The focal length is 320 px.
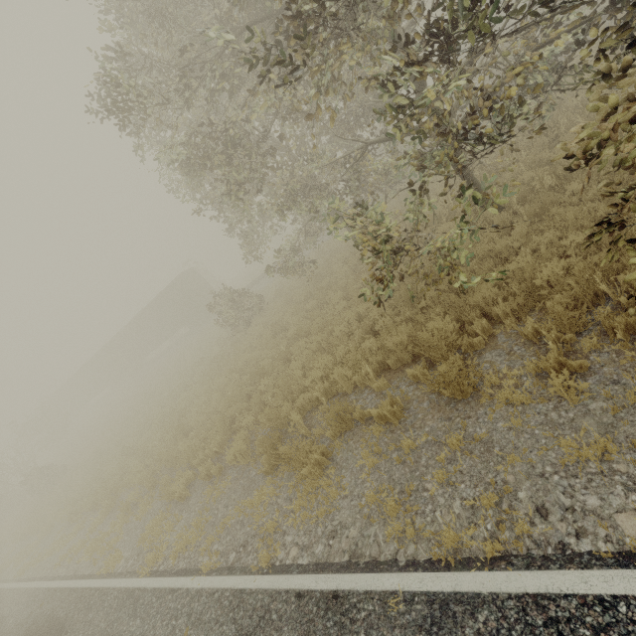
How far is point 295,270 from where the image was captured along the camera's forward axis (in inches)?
587

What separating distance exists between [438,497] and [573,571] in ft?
4.91

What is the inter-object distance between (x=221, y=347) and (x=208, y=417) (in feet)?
25.1

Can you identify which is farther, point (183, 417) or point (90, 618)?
point (183, 417)

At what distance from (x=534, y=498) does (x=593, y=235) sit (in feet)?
10.1

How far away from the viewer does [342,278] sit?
44.0 ft

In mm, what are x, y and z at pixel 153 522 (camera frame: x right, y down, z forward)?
(-4239, 5263, 8195)

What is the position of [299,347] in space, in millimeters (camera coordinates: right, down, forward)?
(-624, 995, 10797)

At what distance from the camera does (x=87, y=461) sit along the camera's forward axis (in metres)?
19.2

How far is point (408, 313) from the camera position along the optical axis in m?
7.56

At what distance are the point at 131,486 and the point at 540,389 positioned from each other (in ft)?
43.6

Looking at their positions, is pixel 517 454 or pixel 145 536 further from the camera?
pixel 145 536

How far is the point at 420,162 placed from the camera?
278 inches

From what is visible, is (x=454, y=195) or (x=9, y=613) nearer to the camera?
(x=454, y=195)

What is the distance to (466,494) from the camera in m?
3.82

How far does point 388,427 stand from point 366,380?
1.59 m

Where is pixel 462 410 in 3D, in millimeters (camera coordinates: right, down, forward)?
(2156, 1386, 4742)

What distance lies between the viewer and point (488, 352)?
5.29m

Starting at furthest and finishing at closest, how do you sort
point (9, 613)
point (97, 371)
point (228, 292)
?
point (97, 371), point (228, 292), point (9, 613)

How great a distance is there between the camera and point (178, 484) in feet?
30.4

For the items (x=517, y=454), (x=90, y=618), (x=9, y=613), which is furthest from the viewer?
(x=9, y=613)

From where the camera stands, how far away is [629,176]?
6000mm
